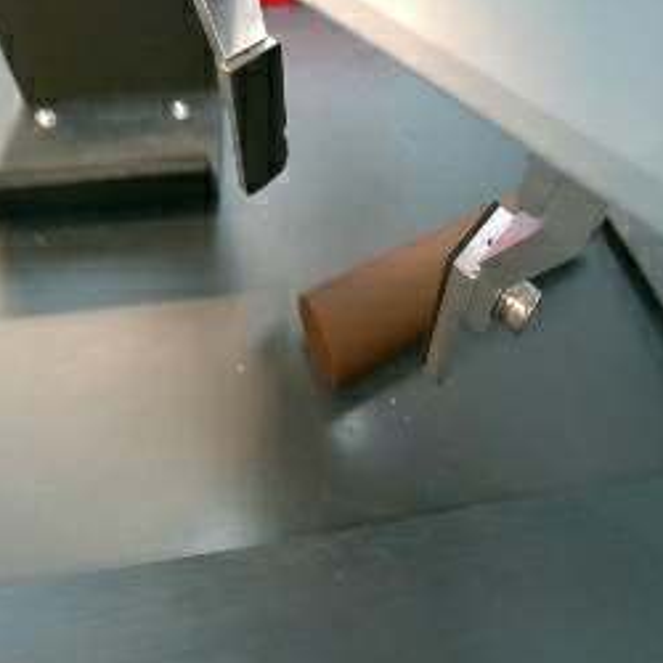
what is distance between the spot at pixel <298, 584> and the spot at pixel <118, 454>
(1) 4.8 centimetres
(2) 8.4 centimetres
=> (2)
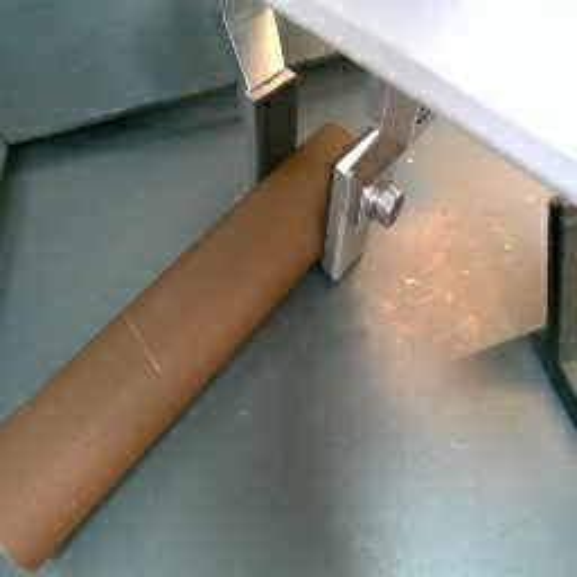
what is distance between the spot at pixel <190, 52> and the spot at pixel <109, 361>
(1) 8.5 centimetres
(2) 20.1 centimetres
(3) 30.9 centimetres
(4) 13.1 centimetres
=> (4)
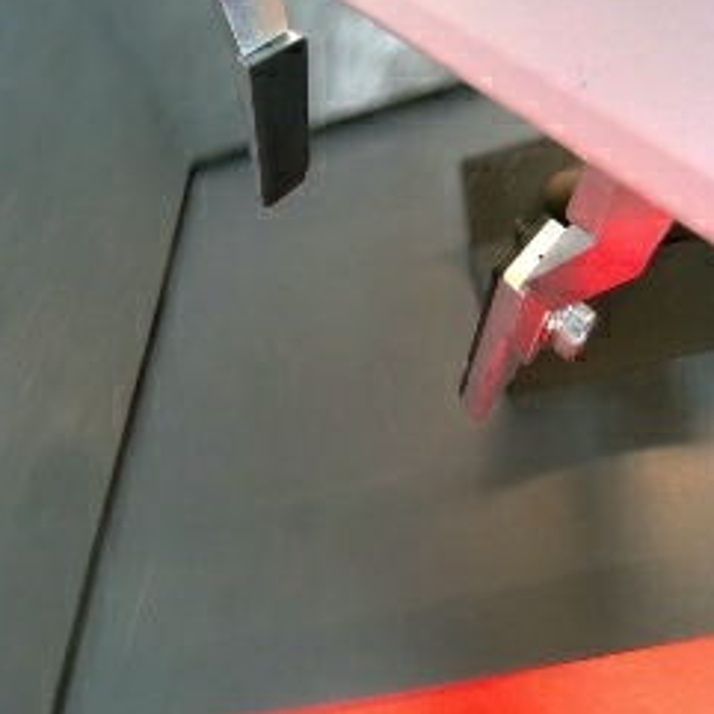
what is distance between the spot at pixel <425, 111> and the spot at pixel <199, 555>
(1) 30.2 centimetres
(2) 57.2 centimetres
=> (1)
